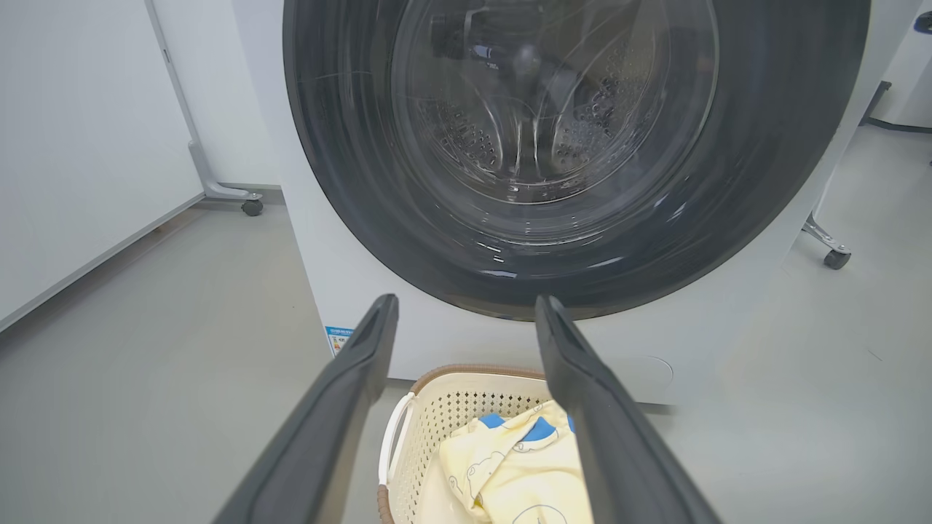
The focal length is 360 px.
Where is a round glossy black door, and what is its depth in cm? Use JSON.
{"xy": [349, 182], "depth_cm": 36.5}
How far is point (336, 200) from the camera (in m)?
0.375
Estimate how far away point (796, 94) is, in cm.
26.6
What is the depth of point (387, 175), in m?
0.372
